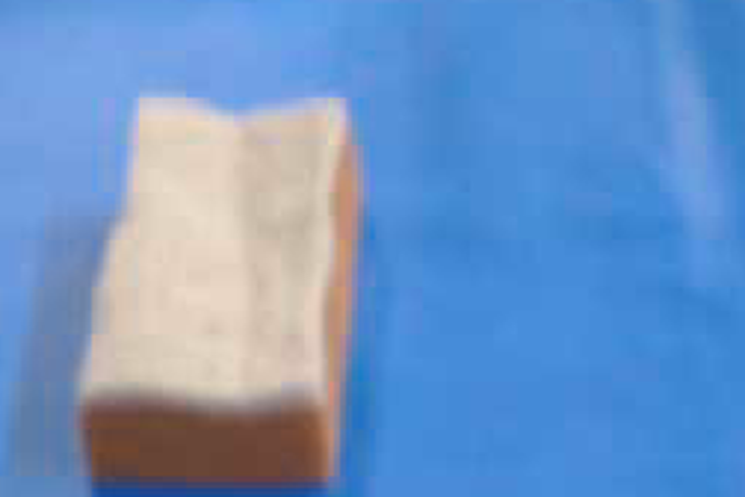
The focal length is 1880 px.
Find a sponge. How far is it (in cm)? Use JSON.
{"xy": [217, 362], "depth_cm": 42.1}
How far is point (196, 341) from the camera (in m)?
0.425
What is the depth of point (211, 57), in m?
0.548
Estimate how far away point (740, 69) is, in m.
0.546
